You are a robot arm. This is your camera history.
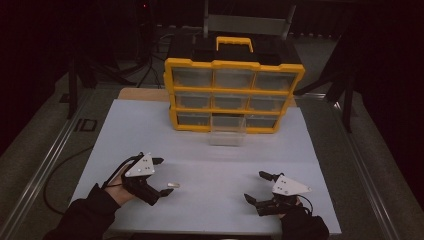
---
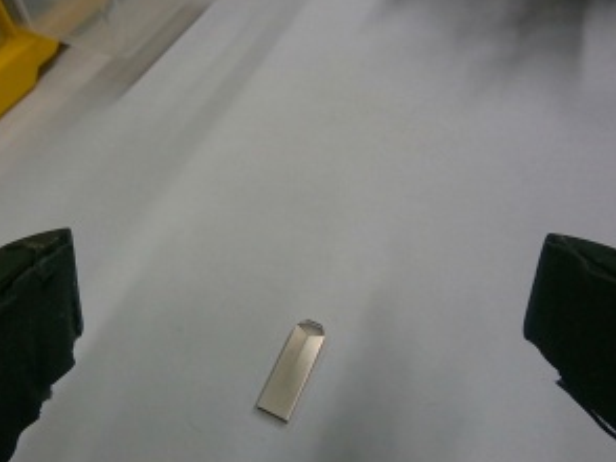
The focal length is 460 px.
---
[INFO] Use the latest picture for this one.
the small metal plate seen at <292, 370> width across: 1.3 cm
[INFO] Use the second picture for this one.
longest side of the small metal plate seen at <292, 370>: 3.9 cm
